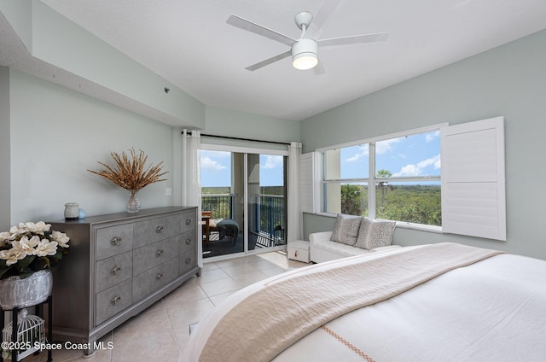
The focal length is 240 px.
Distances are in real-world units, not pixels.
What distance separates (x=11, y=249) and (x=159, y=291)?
1400 millimetres

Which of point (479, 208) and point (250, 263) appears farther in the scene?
point (250, 263)

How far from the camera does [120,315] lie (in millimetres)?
2174

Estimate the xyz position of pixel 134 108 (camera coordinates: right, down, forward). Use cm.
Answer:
(-165, -87, 289)

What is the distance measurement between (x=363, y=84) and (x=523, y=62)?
60.7 inches

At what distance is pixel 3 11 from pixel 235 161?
10.7 feet

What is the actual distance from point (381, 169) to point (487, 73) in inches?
60.9

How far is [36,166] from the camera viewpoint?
2.08 m

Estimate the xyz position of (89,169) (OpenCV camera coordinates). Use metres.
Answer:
(-1.92, -0.12, 2.54)

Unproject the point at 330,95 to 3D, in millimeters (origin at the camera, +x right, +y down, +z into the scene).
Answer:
(873, -1299, 3680)

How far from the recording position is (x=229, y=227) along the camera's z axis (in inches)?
175

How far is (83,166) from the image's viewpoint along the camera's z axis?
2.47 meters

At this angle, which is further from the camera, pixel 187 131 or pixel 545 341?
pixel 187 131

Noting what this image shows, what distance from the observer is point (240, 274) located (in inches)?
141

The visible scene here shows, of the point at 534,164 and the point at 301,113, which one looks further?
the point at 301,113

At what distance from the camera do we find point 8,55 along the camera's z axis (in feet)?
5.71

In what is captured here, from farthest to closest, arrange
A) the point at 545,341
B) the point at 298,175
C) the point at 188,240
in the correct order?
the point at 298,175, the point at 188,240, the point at 545,341

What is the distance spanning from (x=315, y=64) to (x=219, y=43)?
1.10m

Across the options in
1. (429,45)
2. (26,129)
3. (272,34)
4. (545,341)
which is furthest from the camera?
(429,45)

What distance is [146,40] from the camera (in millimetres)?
2256

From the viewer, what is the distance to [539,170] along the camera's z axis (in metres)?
2.18

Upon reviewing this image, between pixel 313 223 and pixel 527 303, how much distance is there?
3.71 m

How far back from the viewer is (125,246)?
7.47 feet
